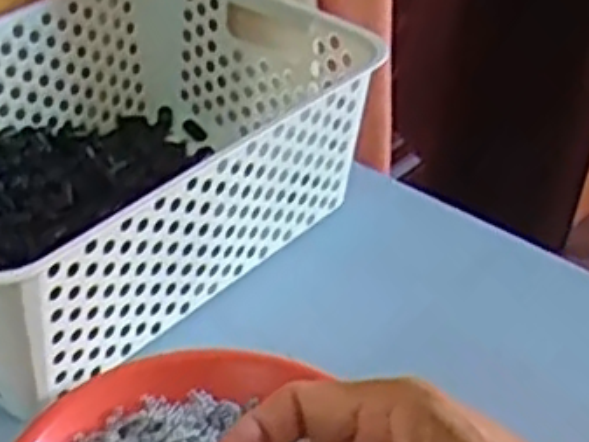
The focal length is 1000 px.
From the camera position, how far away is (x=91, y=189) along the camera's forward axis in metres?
0.593

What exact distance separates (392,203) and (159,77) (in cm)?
18.7

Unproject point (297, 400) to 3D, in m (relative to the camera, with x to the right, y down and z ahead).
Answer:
(0.001, 0.066, 0.361)

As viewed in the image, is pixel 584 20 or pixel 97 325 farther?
pixel 584 20

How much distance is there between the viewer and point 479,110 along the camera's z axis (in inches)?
63.26

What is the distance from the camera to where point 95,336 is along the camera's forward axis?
1.642 ft

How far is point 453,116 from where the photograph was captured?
1.619m

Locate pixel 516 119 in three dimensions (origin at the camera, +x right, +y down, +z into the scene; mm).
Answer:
(347, -157, 1589)

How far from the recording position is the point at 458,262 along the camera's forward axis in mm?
666

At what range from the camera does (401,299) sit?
2.279 ft

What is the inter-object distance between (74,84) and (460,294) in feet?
0.959

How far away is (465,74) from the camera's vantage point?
5.163ft

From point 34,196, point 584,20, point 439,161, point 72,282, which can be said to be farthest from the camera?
point 439,161

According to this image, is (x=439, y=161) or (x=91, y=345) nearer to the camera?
(x=91, y=345)

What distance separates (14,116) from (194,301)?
0.180 metres

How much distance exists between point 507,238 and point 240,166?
0.664 ft

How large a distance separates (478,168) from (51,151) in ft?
3.693

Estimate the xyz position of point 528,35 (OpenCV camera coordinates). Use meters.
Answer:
(0.348, -0.274, 1.520)

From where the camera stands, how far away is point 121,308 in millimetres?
509

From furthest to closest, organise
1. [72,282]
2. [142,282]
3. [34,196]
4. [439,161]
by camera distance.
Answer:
[439,161] > [34,196] > [142,282] > [72,282]

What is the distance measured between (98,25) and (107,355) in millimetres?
249

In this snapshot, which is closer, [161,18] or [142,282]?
[142,282]

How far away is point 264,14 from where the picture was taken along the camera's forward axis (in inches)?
25.58
